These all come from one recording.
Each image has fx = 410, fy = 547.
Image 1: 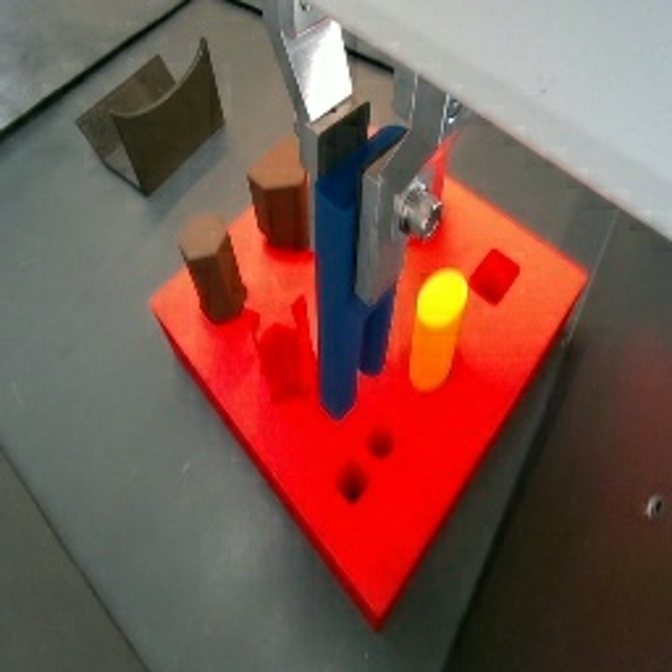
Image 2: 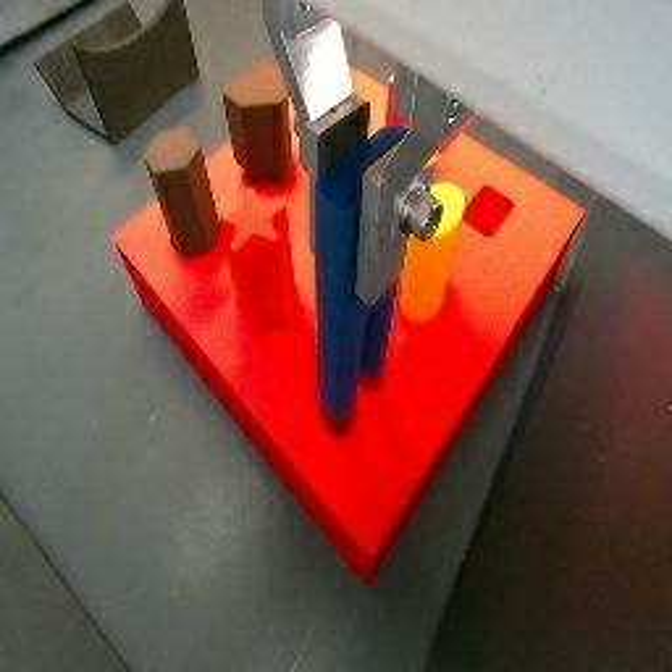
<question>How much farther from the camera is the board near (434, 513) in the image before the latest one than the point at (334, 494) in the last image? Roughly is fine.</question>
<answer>3 cm</answer>
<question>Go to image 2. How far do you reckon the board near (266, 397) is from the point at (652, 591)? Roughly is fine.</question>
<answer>About 17 cm</answer>
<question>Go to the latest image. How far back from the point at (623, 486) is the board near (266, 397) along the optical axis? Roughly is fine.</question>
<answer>About 7 cm</answer>
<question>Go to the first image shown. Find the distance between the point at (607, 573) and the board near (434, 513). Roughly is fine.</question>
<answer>About 8 cm</answer>
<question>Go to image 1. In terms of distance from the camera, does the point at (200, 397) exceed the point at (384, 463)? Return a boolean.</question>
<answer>True</answer>
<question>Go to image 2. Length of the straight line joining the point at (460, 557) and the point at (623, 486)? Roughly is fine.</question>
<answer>About 10 cm</answer>
